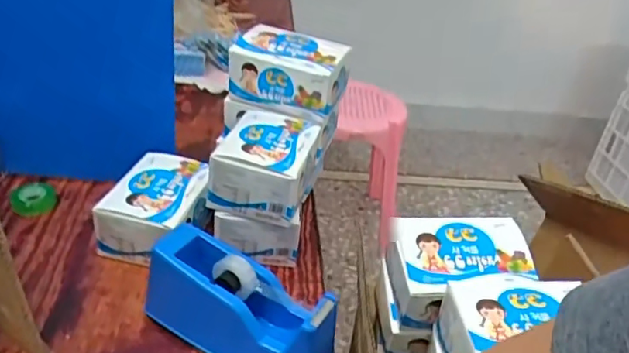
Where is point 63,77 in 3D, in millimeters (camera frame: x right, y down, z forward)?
(-315, -124, 712)

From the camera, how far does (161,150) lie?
82.0cm

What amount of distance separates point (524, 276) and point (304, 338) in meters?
0.242

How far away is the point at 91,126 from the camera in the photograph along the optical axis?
30.98 inches

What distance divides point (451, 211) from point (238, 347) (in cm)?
171.5

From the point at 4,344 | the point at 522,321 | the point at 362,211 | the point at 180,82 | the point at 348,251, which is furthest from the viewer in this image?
the point at 362,211

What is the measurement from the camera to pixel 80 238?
0.759 meters

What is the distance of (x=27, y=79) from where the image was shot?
2.347ft

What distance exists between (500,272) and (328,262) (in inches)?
47.30

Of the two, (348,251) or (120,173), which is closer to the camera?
(120,173)

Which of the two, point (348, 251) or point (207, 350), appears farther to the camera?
point (348, 251)

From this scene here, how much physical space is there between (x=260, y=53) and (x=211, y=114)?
346 millimetres

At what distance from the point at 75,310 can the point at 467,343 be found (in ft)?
1.386

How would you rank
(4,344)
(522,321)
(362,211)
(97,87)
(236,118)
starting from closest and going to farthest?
(522,321) < (4,344) < (97,87) < (236,118) < (362,211)

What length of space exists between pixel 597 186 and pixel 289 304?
2.041 meters

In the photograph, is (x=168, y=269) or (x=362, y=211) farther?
(x=362, y=211)

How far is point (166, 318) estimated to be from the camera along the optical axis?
0.617 meters

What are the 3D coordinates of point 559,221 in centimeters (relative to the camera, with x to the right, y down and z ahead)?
(45.3, 8.2, 104.6)

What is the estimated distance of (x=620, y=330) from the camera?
25.9cm

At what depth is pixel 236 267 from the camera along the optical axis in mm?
583

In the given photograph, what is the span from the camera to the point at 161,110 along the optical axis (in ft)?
2.605

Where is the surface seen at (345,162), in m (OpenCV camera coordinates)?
(0.131, -0.060, 2.367)

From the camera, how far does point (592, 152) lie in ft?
7.686
